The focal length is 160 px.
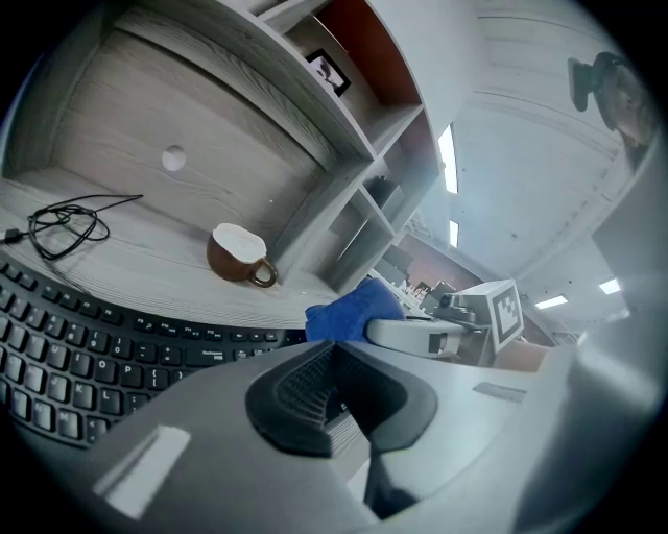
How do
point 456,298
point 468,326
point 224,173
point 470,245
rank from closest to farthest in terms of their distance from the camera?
point 468,326 < point 456,298 < point 224,173 < point 470,245

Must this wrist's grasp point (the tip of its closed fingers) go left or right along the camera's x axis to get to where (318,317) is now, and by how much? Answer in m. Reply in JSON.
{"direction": "left", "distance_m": 0.023}

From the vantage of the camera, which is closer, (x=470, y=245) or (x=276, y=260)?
(x=276, y=260)

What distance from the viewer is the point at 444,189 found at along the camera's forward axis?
258.7cm

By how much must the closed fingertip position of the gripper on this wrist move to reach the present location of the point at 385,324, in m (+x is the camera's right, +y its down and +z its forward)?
(0.043, 0.005, 0.035)

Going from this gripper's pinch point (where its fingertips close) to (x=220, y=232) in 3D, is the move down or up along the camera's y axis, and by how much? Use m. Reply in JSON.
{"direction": "up", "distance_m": 0.108}

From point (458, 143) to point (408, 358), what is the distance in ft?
9.39

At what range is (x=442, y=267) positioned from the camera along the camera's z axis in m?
4.45

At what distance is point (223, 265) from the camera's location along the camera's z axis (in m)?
0.21

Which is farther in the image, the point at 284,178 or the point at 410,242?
the point at 410,242

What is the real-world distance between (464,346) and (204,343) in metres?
0.26

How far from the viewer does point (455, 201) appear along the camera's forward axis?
2.63 meters

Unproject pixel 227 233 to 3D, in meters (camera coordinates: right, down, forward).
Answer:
(-0.177, -0.054, 0.229)

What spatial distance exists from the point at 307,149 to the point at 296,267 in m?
0.27

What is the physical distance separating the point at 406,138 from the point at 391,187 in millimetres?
175

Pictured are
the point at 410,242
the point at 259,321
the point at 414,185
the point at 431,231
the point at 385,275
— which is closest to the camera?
the point at 259,321

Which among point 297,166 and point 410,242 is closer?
point 297,166

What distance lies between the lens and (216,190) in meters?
0.27

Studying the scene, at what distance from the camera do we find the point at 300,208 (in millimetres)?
397

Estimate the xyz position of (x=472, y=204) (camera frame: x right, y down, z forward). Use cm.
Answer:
(264.9, -116.0, 231.0)

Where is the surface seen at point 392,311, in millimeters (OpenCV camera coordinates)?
(67, 52, 167)

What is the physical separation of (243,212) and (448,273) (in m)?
5.50

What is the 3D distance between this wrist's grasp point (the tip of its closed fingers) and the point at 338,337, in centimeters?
4.3

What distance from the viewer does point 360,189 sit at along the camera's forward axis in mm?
309

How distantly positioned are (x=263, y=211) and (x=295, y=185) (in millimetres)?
103

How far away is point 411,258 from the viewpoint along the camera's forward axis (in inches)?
101.09

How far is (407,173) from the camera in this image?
1.663ft
